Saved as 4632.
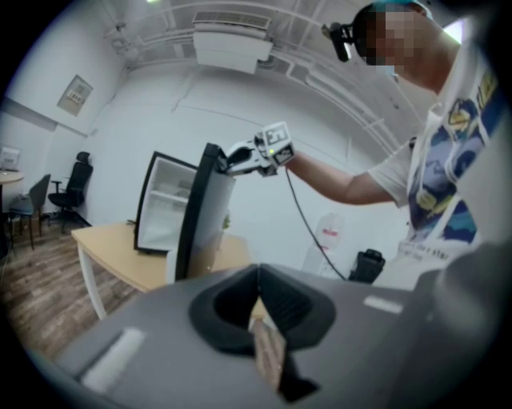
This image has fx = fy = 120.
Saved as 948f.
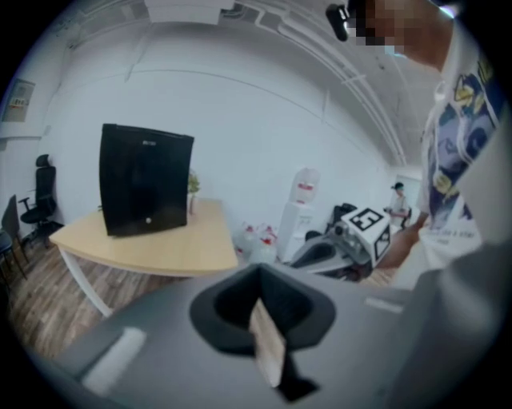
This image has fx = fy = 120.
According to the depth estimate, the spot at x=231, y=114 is 1.1 m from the camera.
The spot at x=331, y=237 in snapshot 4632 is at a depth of 1.3 m.
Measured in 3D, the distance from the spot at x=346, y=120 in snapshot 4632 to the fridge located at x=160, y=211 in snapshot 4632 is 2.8 m.
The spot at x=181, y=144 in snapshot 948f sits 0.5 m from the camera.
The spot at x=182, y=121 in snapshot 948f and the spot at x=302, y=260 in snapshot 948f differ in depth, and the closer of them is the spot at x=302, y=260 in snapshot 948f.
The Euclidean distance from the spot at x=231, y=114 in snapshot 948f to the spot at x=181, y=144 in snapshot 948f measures 0.9 m.
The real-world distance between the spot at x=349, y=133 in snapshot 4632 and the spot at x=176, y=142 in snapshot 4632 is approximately 2.6 m.
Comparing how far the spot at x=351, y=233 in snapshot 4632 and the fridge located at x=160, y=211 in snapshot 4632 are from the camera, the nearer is the fridge located at x=160, y=211 in snapshot 4632.
